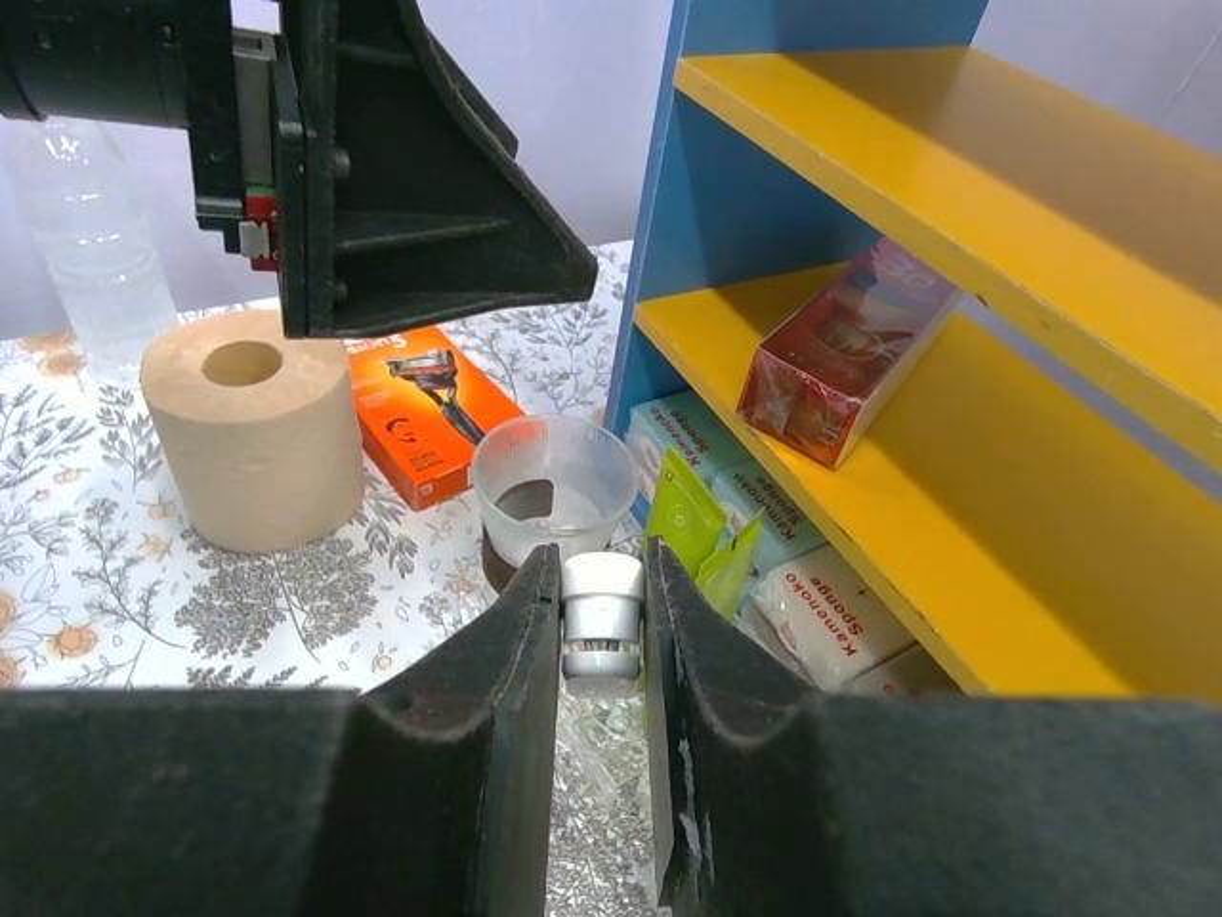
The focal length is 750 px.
1. How long do you think the toilet roll is? [centimeters] Roughly is fine. Use a full sentence.
In real life, the toilet roll is about 14 centimetres long.
2. What's nearer the camera in this picture, the toilet roll or the orange razor box? Use a full sentence.
Between the orange razor box and the toilet roll, the nearer to the camera turns out to be the toilet roll.
